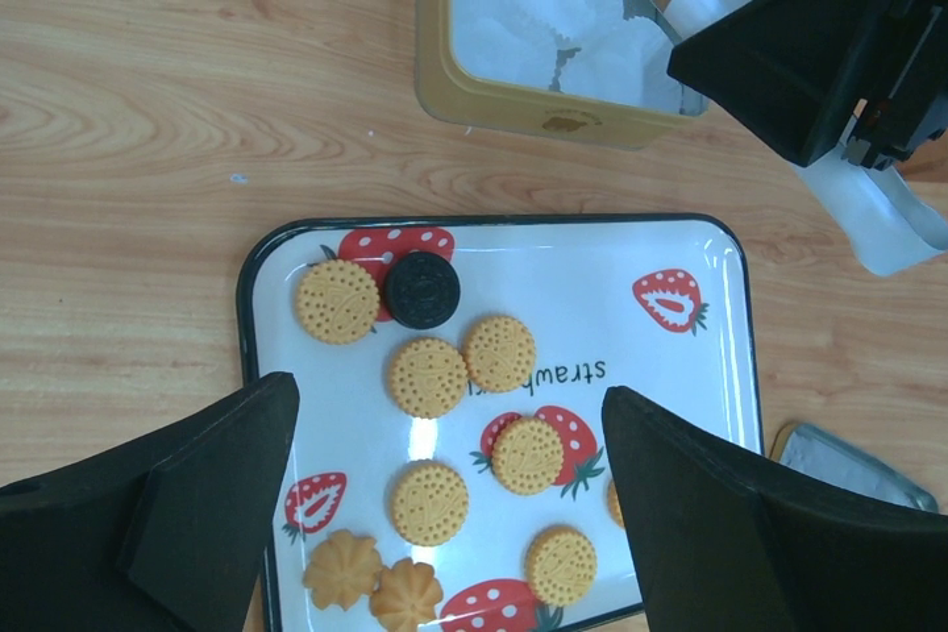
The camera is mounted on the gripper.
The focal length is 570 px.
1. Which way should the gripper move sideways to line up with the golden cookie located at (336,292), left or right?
left
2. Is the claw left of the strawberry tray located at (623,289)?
yes
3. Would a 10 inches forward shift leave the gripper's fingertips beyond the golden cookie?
yes
